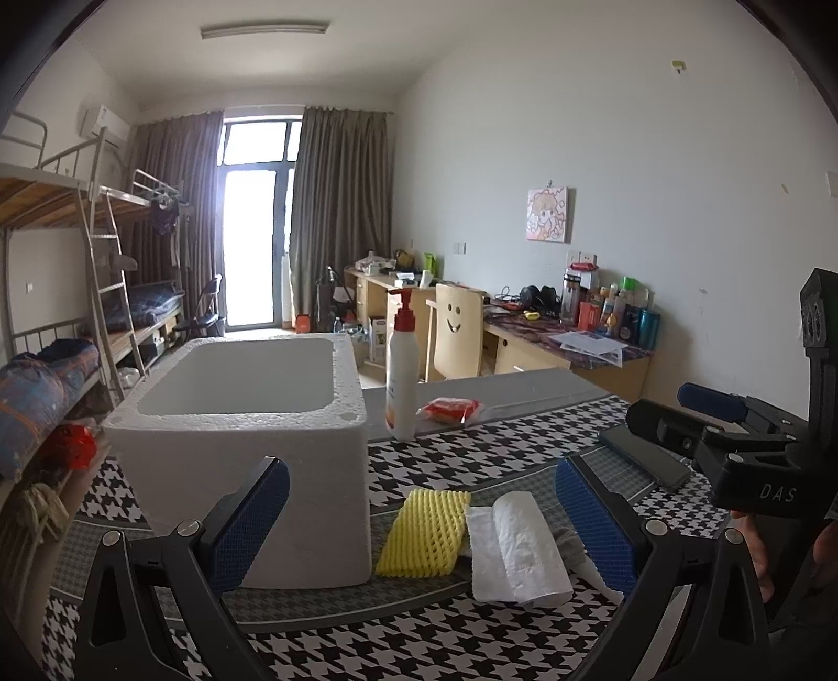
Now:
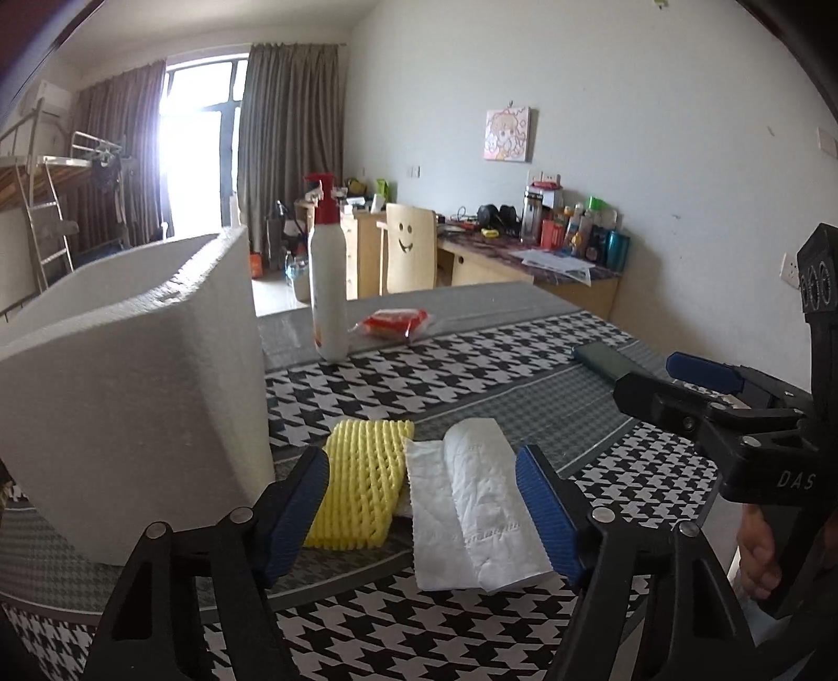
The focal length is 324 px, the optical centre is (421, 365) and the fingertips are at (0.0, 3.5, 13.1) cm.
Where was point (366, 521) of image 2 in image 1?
[440, 557]
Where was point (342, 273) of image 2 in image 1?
[415, 370]
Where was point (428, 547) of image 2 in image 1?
[482, 574]
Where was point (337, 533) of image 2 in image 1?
[418, 565]
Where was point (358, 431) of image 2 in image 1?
[429, 497]
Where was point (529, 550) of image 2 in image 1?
[547, 579]
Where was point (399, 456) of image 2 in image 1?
[461, 516]
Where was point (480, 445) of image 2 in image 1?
[519, 510]
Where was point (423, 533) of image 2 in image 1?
[479, 566]
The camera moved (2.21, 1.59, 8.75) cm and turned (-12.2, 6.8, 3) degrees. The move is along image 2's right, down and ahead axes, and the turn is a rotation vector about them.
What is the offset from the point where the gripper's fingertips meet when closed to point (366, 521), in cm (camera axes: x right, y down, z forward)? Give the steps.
Same point in image 1: (440, 557)
Lens distortion: too large to triangulate
Depth ≈ 15.2 cm
Right of the camera ≈ -2.9 cm
Down from the camera ≈ 8.1 cm
Offset = (right, down, depth) - fingertips = (-2.9, 8.1, 15.2) - (0.0, 3.5, 13.1) = (-2.9, 4.6, 2.1) cm
If I closed now, would that point be between the fingertips? no
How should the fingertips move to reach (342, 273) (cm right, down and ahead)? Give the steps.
Same point in image 1: (415, 370)
Lens distortion: too large to triangulate
Depth ≈ 30.6 cm
Right of the camera ≈ -7.9 cm
Down from the camera ≈ -9.1 cm
Offset = (right, down, depth) - fingertips = (-7.9, -9.1, 30.6) - (0.0, 3.5, 13.1) = (-7.9, -12.6, 17.5) cm
If I closed now, would that point be between the fingertips? no
